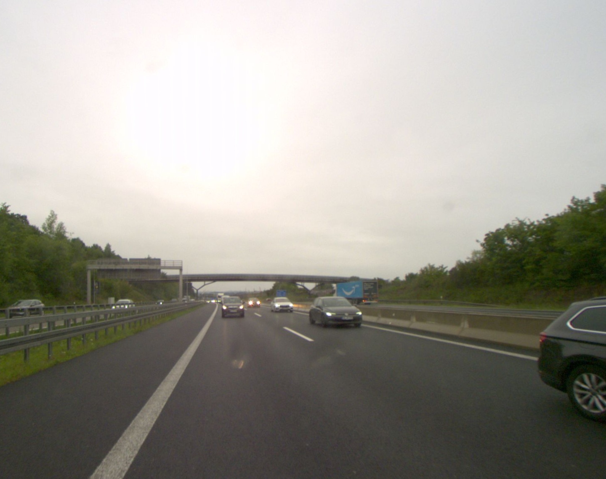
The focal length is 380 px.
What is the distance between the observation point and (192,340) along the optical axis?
1422cm

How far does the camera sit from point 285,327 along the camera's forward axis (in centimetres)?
1938

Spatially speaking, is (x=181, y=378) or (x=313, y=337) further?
(x=313, y=337)

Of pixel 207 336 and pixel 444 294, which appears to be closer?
pixel 207 336

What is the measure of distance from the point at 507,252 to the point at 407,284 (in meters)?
26.4

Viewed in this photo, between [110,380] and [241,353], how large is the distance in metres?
4.35

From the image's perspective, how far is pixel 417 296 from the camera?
6591 cm

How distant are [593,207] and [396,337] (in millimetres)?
33148

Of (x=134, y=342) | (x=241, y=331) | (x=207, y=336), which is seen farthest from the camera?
(x=241, y=331)

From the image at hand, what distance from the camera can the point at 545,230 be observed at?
4634cm

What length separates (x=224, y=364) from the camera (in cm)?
895

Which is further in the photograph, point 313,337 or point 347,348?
point 313,337

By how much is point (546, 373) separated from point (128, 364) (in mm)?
8419

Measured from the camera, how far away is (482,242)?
53.5 meters

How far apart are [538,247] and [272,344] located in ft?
136

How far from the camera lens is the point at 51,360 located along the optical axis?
9516 millimetres

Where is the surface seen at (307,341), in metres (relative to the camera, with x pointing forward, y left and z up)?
(13.62, -0.05, -3.65)

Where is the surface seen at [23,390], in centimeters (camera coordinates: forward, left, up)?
(607, 531, -282)

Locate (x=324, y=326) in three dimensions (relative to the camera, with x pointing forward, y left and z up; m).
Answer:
(19.00, -0.87, -4.32)

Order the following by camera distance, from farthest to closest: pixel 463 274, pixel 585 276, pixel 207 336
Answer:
pixel 463 274 → pixel 585 276 → pixel 207 336

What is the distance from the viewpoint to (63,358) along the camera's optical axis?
9.85m

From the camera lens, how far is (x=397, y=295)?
7198cm

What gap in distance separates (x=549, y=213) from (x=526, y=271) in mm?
6500
